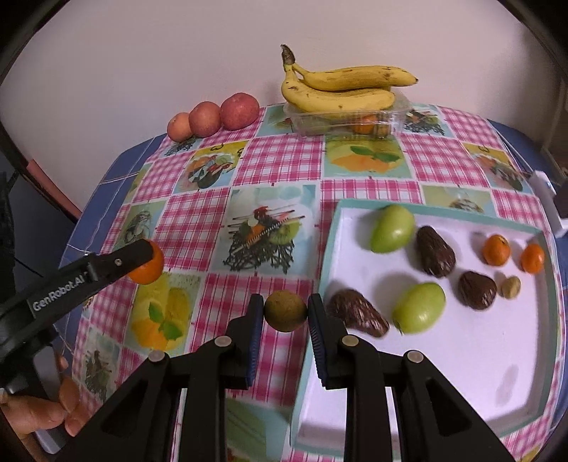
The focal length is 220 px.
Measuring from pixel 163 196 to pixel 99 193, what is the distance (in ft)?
1.22

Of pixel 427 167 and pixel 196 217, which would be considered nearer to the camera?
pixel 427 167

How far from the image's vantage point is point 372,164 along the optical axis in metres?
0.25

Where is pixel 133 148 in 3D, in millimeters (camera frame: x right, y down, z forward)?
(-488, -312, 536)

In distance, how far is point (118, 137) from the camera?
509 mm

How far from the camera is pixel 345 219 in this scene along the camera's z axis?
0.727ft

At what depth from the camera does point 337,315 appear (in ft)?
0.53

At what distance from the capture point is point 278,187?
271 mm

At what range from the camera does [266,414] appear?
0.506 ft

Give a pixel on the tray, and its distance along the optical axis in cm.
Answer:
[422, 209], 18.6 cm

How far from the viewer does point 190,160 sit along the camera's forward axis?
14.25 inches

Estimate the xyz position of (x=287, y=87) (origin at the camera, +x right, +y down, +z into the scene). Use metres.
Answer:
(0.006, -0.222, 0.252)

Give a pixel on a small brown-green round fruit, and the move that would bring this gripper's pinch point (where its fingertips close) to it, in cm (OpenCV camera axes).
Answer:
(285,311), offset (0.1, 0.0, -1.5)

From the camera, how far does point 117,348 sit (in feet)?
0.71

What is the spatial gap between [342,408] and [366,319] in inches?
3.28

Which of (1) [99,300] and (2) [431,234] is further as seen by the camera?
(1) [99,300]

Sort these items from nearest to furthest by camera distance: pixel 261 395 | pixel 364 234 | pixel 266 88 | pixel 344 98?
pixel 261 395
pixel 364 234
pixel 344 98
pixel 266 88

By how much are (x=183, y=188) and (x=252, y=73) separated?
11.24 inches

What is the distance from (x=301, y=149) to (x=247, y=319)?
0.893ft
